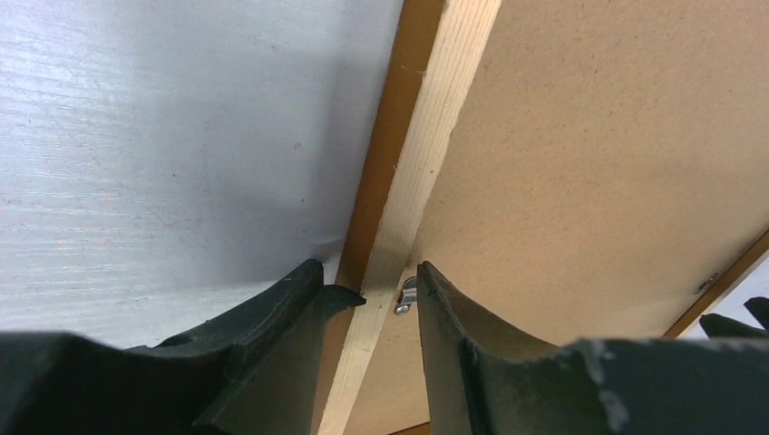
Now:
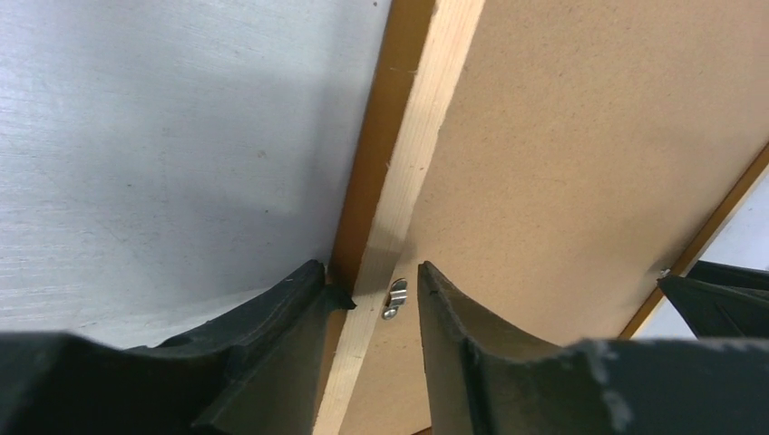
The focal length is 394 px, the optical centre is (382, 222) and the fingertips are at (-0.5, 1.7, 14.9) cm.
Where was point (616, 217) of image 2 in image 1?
[658, 221]
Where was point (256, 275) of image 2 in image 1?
[292, 260]
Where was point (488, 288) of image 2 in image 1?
[508, 288]
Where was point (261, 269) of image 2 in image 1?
[297, 255]
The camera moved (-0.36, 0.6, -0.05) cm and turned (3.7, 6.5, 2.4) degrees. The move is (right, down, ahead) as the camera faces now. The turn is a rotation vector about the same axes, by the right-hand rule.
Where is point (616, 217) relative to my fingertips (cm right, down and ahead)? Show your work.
In image 1: (658, 221)
Lens distortion: too large to triangulate
Estimated depth ≈ 23.6 cm
Right of the camera ≈ 14.2 cm
Down from the camera ≈ -0.3 cm
Offset = (right, down, depth) - fingertips = (14.2, -0.3, 23.6) - (-0.5, 1.7, 14.9) = (14.7, -2.0, 8.7) cm
Would the fingertips close on that exact spot? no
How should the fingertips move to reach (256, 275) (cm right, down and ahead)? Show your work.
In image 1: (292, 260)
Lens distortion: small
With the camera's turn undone = (292, 260) rotated by (-3.7, -6.5, -2.4) degrees = (245, 292)
Disparity in y = 292 - 275 = 17 px
Pixels from centre = 292 - 222 = 70 px
Depth = (focal length × move down - pixels from centre × move ahead) / disparity = (394 × 0.6 - 70 × (-0.05)) / 17 = (236.4 - (-3.5)) / 17 = 239.9 / 17 = 14.1 cm
Right of the camera = (x - centre x) × depth / focal length = (256 - 382) × 14.1 / 394 = -4.5 cm
Down from the camera = (y - centre y) × depth / focal length = (275 - 222) × 14.1 / 394 = 1.9 cm
Offset = (right, down, depth) - fingertips = (-4.5, 1.9, 14.1) - (-0.5, 1.7, 14.9) = (-4.0, 0.2, -0.8) cm
Would the fingertips close on that exact spot? maybe
